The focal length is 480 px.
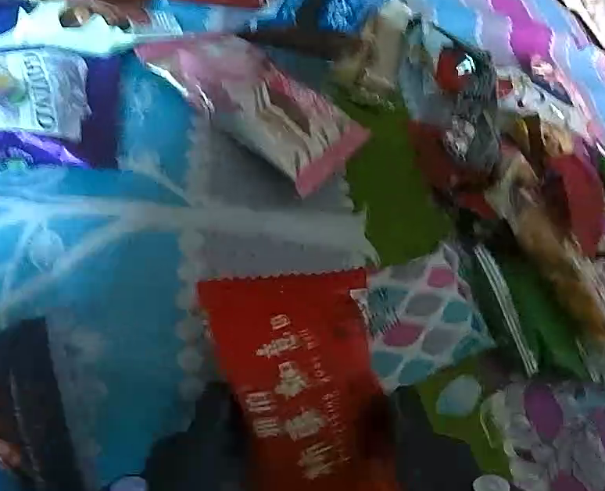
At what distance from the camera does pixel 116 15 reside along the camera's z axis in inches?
6.21

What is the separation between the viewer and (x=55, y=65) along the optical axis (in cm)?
13.8

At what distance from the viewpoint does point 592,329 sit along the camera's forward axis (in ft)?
0.536

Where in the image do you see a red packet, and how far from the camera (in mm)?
(313, 406), 109 mm

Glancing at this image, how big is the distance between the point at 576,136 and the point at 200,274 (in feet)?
0.778

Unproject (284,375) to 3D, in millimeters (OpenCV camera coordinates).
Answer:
(-4, 30, 110)

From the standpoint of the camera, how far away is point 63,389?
0.335ft

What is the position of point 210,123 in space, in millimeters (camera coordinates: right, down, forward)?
(-33, -44, 168)

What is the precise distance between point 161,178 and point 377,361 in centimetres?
8.7

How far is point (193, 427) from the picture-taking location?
0.094m

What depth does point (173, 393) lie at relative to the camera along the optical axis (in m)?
0.114

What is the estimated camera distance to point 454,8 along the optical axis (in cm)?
34.6

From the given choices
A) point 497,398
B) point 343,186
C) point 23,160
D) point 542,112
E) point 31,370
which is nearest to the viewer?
point 31,370

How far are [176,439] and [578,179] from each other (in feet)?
0.549

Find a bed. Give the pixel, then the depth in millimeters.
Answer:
(134, 242), 132 millimeters

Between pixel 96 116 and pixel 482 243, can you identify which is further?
pixel 482 243

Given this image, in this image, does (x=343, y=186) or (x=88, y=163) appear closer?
(x=88, y=163)

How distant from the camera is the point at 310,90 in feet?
0.603
